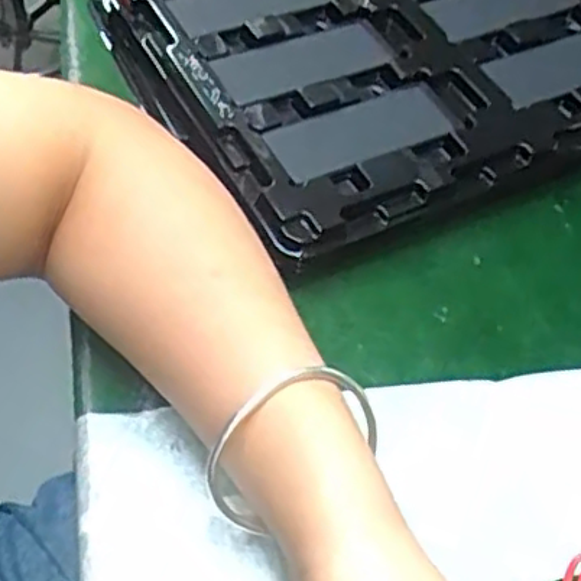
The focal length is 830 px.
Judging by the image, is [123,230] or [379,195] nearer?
[123,230]

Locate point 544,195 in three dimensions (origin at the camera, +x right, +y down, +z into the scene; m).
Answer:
(0.130, -0.048, 0.433)

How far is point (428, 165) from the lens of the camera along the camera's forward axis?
0.40 m

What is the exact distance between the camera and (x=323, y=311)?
0.37m

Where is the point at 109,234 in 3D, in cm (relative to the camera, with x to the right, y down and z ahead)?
(-7.1, -2.2, 32.4)

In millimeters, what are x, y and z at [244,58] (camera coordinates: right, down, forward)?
(-23, -119, 433)

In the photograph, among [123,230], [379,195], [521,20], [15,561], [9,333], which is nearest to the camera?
[123,230]

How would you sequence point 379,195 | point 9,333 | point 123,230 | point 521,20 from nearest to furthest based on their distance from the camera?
point 123,230 < point 379,195 < point 521,20 < point 9,333

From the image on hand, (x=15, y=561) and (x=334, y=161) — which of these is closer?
(x=334, y=161)

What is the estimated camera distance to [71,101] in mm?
347

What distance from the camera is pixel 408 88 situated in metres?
0.44

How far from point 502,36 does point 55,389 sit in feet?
3.06

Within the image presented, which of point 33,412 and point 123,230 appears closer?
point 123,230

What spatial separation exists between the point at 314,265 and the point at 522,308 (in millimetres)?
107

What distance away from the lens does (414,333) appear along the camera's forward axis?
38.2cm

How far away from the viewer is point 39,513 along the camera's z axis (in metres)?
0.55

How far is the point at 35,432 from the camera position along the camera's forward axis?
1259mm

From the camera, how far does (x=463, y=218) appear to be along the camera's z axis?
410mm

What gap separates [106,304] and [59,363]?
3.024 ft

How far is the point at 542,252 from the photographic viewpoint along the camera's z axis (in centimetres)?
41.9

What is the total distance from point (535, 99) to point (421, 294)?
0.13 metres

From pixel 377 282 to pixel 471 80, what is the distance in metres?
0.14

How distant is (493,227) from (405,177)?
0.194ft
